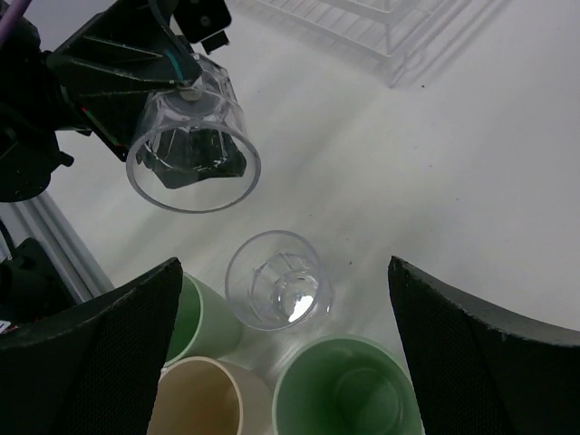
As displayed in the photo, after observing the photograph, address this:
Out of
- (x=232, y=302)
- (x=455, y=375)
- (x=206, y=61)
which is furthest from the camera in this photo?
(x=232, y=302)

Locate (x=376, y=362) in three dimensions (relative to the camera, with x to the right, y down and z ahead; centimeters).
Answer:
(7.5, 12.3, 30.0)

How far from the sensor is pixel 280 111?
474 mm

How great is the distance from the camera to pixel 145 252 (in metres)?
0.443

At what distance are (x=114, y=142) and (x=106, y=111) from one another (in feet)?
0.078

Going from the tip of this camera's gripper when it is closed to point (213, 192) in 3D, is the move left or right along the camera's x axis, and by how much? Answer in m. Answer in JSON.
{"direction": "left", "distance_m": 0.041}

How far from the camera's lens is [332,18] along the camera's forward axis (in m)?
0.519

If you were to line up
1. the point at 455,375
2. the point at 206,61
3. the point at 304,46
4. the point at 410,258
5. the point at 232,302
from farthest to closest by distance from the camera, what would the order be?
the point at 304,46, the point at 410,258, the point at 232,302, the point at 206,61, the point at 455,375

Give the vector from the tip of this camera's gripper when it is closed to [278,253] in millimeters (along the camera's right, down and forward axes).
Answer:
(-8, 16, 228)

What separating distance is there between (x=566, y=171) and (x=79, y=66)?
40.7 cm

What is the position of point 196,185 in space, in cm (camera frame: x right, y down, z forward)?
(-5.2, -1.9, 20.1)

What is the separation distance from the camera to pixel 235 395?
13.19 inches

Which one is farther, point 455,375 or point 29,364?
point 455,375

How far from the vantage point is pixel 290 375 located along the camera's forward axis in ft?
0.717

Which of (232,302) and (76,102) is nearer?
(76,102)

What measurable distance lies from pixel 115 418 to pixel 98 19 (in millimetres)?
201

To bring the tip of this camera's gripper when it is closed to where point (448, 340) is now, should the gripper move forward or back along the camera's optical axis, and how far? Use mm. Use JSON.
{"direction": "back", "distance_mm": 55}

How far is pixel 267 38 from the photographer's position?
0.542 m

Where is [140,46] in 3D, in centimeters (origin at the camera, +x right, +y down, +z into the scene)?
(-7.9, -9.2, 18.7)

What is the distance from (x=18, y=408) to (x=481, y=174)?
1.295ft

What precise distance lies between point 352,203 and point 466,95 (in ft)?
0.603

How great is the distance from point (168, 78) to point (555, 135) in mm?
379

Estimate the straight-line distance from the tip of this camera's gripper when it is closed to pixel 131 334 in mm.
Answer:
66

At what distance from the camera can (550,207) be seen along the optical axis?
1.077 feet

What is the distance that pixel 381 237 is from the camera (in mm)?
363

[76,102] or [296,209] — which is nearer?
[76,102]

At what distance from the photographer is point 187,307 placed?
33.9 cm
